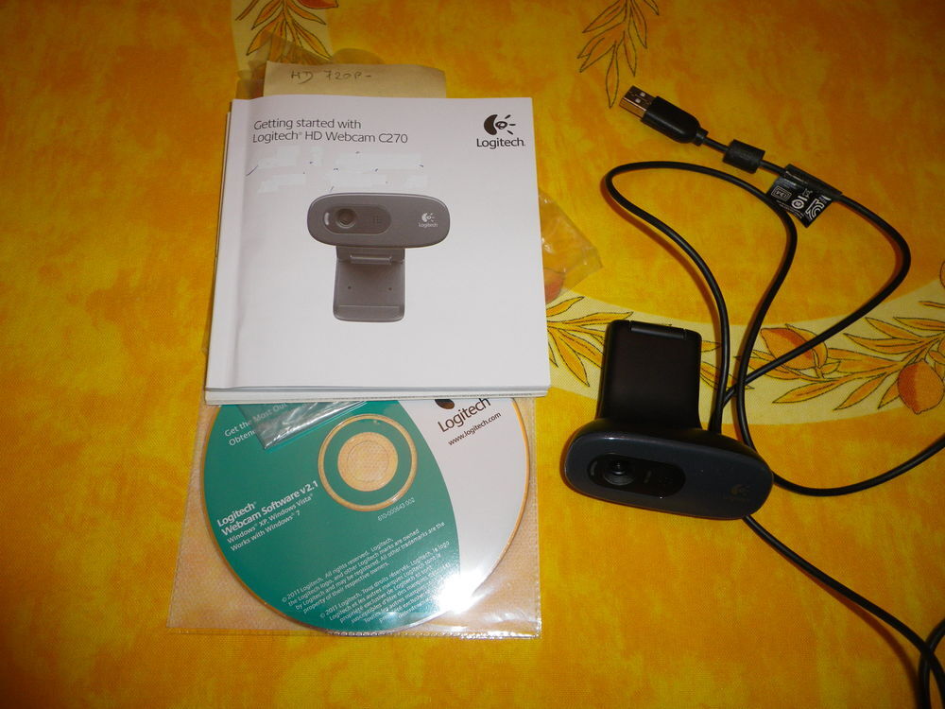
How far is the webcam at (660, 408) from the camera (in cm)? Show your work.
Edges: (561, 473), (772, 473)
Actual size ≈ 7.7 cm
Apparent size = 772 - 561 = 211 px
Focal length ≈ 760 px
Distance from the camera = focal length × actual size / apparent size = 760 × 7.7 / 211 = 27.7 cm
